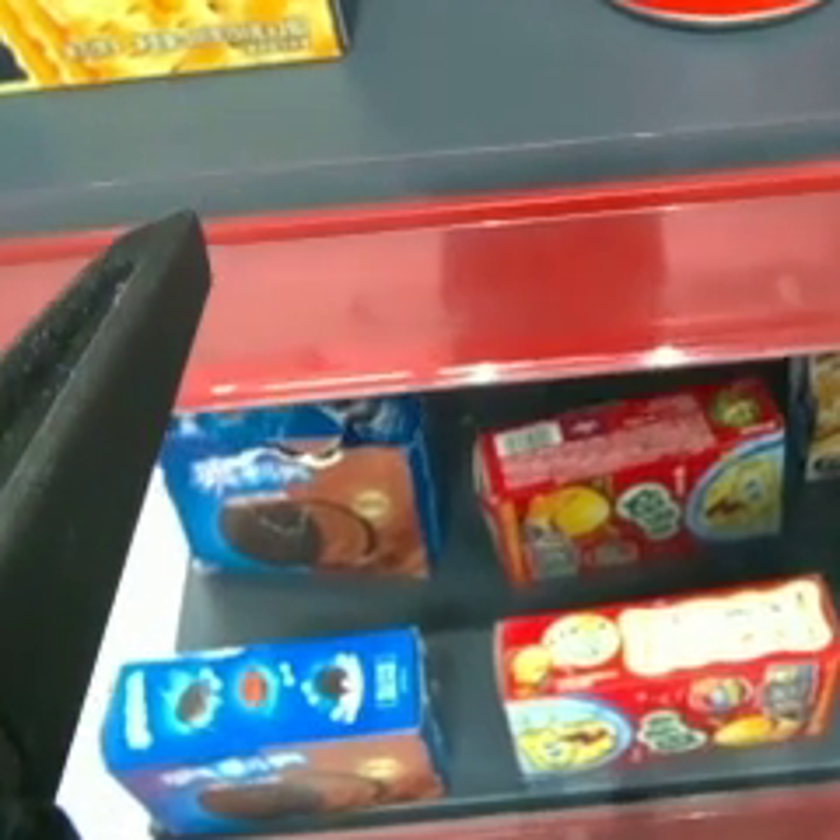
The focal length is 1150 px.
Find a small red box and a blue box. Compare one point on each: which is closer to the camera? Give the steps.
Small red box: pixel (642, 477), depth ~ 53.5 cm
Blue box: pixel (274, 733), depth ~ 47.3 cm
Comparison: 47.3 < 53.5
Closer: blue box
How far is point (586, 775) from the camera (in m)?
0.52
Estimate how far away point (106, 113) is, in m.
0.25
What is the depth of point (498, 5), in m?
0.26
